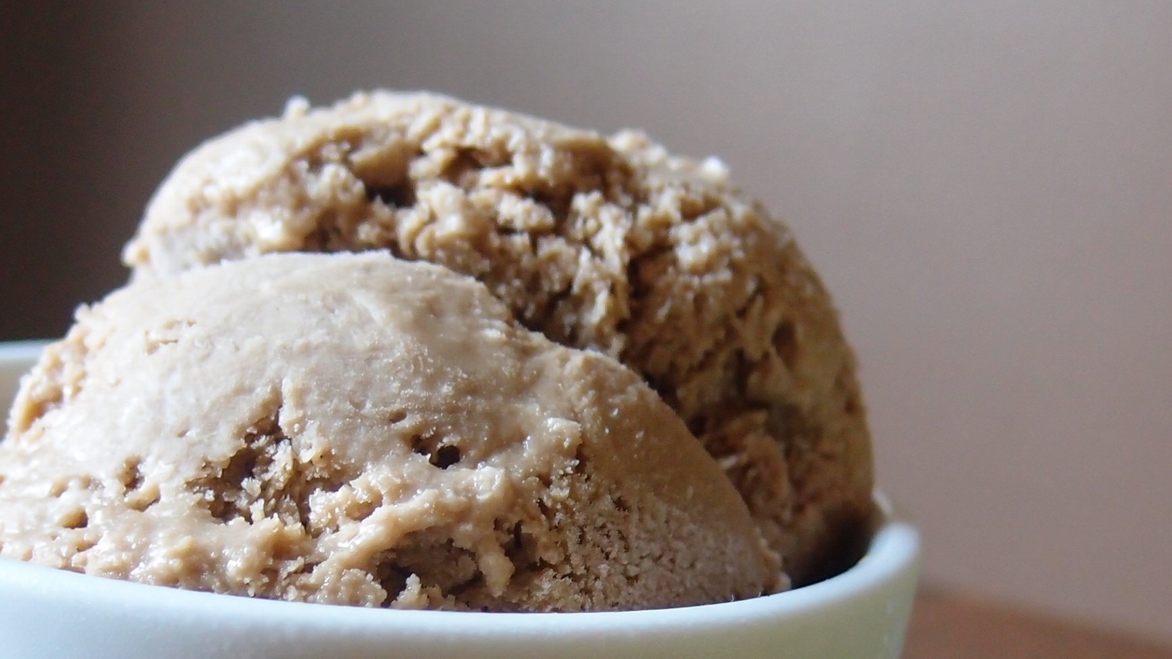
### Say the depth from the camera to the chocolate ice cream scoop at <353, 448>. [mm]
Approx. 171 mm

